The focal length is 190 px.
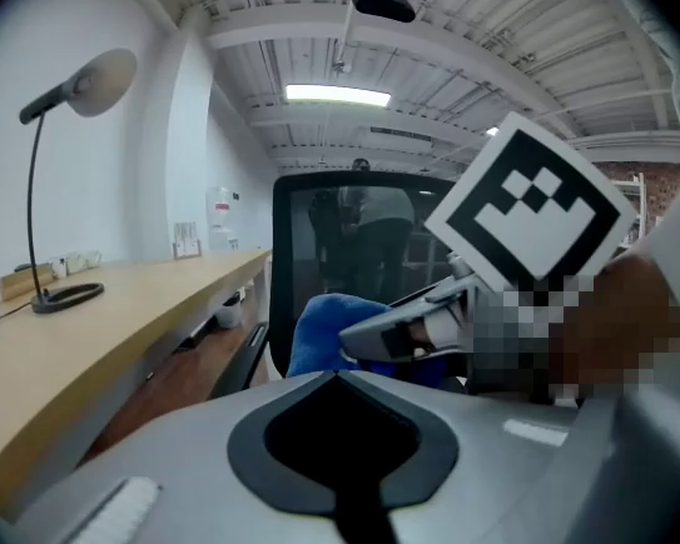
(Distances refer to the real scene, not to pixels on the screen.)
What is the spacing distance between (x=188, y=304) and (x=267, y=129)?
14.975 feet

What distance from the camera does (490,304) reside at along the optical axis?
0.06 m

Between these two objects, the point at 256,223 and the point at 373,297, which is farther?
the point at 256,223

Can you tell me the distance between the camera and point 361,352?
0.14m

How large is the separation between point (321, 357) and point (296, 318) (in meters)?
0.20

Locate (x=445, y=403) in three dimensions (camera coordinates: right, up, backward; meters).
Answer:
(0.045, -0.054, -0.063)

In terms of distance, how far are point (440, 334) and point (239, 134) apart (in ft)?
12.28

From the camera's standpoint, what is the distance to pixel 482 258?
64 mm

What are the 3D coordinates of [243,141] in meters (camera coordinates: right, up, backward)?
(-1.631, 2.273, -2.708)

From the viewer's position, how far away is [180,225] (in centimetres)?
58.6

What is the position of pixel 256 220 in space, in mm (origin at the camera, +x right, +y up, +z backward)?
(-1676, 1050, -3560)

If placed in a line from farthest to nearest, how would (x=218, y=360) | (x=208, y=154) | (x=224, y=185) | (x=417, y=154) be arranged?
(x=417, y=154), (x=224, y=185), (x=208, y=154), (x=218, y=360)

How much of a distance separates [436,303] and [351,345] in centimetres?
8.2

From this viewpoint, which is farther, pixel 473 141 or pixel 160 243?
pixel 473 141

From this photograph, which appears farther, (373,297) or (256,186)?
(256,186)

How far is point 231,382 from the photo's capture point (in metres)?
0.22

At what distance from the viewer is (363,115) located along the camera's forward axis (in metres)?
2.94

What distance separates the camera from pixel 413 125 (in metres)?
3.11

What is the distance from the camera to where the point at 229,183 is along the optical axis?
2.40 metres

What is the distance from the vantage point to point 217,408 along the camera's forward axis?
0.193ft

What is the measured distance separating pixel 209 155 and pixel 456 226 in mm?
2755

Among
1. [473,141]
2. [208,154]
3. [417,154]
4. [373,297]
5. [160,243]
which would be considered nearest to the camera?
[373,297]

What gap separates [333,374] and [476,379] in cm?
7.1
